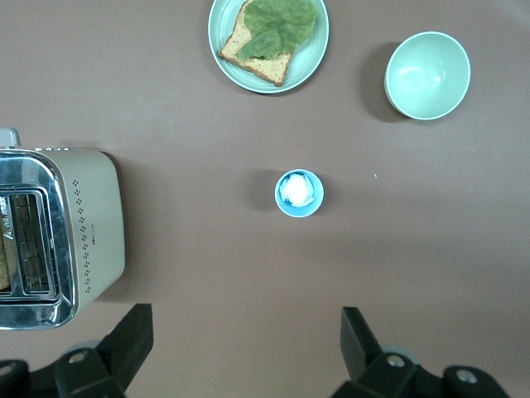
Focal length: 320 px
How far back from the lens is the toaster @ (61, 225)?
42.6 cm.

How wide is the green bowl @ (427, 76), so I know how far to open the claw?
13.6 cm.

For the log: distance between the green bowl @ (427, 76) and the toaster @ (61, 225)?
62.2 cm.

